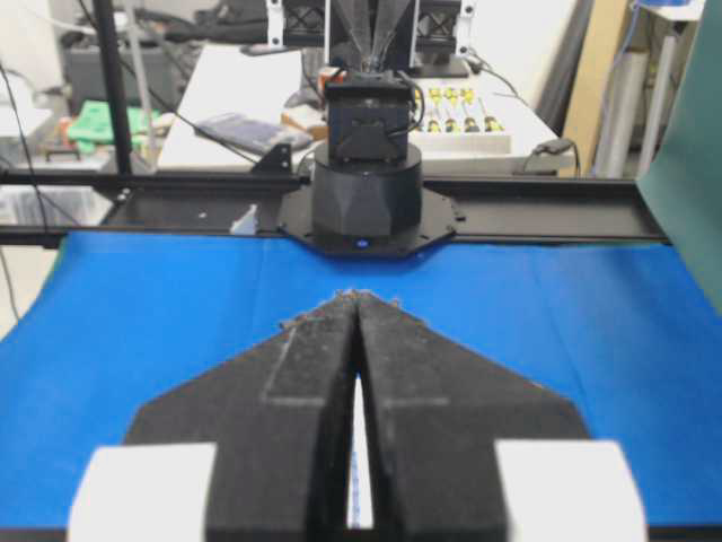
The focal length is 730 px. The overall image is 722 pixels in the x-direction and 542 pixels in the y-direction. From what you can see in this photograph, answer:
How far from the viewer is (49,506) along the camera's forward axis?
7.7 centimetres

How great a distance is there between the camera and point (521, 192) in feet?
2.905

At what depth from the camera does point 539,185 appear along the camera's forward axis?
88.4 cm

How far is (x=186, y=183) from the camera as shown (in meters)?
0.889

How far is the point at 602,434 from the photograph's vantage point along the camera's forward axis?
81 mm

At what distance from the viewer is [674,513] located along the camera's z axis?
0.078 metres

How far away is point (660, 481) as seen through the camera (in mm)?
78

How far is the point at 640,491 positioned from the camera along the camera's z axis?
0.254 ft

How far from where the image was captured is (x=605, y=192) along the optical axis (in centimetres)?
88.3

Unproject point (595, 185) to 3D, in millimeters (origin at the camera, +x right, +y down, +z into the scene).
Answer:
(287, -116, 883)
